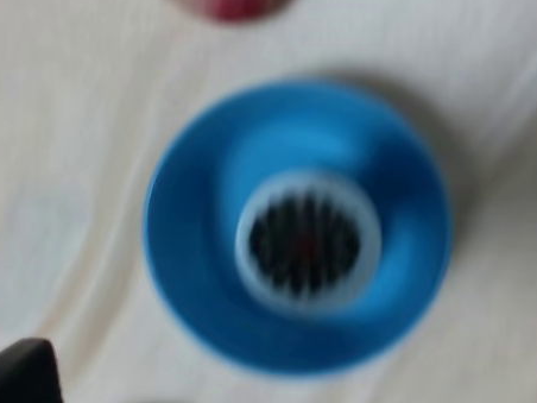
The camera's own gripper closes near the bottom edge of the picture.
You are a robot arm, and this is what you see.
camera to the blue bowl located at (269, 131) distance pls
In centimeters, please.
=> 30.0
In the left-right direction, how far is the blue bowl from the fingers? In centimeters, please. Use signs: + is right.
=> -2.1
